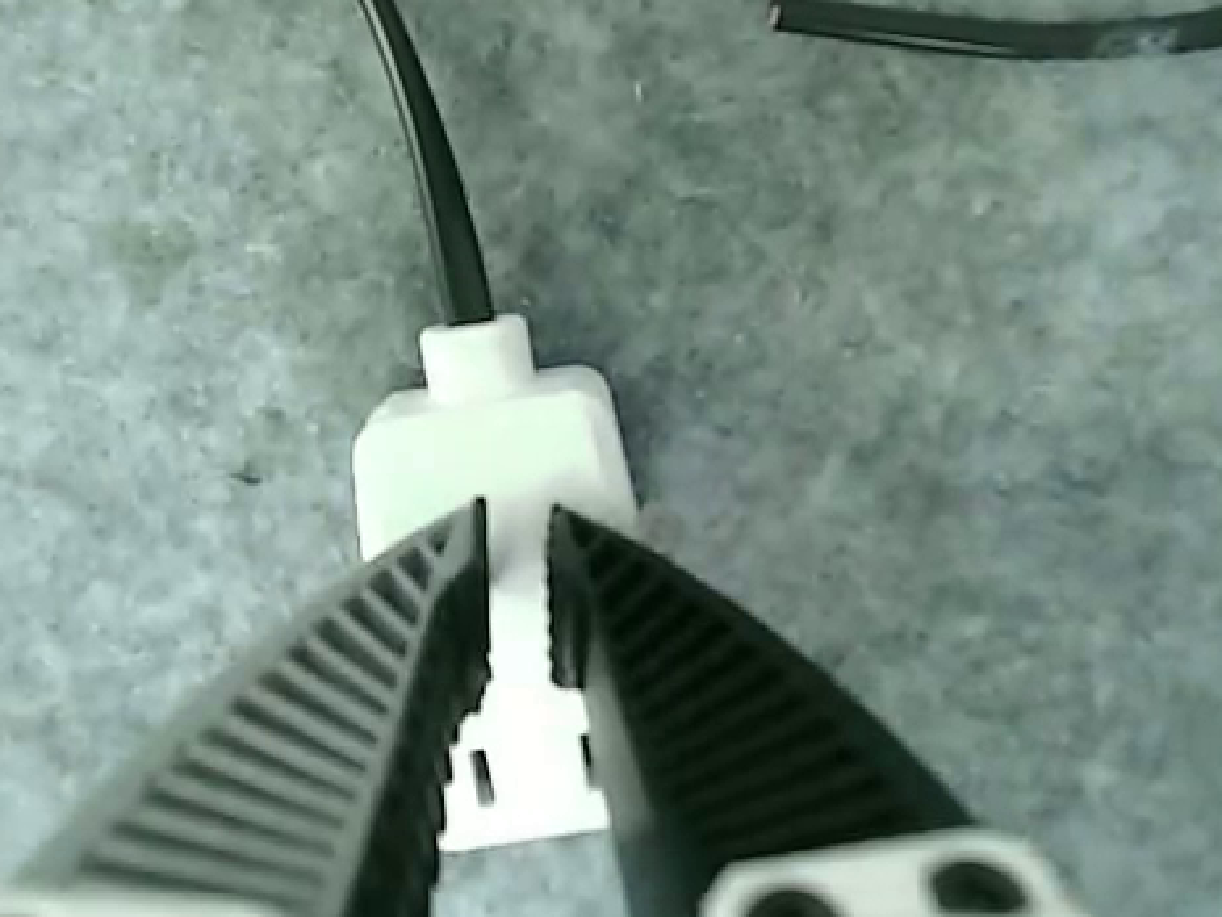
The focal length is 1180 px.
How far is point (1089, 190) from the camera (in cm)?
12.0
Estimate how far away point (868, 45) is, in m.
0.118
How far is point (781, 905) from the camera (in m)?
0.071
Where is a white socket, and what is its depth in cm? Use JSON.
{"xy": [495, 450], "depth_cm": 12.2}
